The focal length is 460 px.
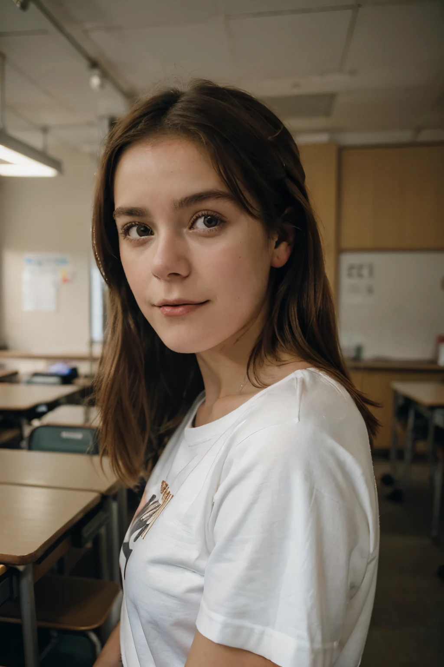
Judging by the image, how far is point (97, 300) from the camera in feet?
16.6

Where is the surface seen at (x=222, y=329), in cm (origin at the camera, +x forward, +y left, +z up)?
(70, 0, 1)

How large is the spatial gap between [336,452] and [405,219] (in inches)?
174

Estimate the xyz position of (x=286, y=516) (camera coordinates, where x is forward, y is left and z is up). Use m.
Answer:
(0.50, -0.07, -0.20)

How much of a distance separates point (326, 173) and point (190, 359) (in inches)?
150

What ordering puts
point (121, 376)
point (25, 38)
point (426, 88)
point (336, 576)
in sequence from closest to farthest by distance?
point (336, 576) → point (121, 376) → point (25, 38) → point (426, 88)

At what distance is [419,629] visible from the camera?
2.01 meters

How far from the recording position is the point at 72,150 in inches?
197

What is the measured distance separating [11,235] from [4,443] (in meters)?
3.12

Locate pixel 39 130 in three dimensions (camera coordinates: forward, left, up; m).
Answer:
(4.43, 1.77, 1.97)

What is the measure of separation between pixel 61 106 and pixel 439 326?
4.11m

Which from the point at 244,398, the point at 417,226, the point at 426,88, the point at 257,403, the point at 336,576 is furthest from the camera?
the point at 417,226

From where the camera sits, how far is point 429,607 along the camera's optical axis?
2154mm

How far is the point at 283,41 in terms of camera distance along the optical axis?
2891 millimetres

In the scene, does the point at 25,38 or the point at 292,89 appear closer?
the point at 25,38

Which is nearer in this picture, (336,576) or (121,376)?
(336,576)

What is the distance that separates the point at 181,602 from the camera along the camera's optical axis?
0.63 m

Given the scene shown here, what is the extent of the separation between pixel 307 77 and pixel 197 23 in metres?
1.02

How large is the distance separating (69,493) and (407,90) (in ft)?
12.2

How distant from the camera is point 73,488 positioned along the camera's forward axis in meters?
1.51

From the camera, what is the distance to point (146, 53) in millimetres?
3039

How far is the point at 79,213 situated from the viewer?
5098mm

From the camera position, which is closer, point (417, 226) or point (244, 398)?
point (244, 398)
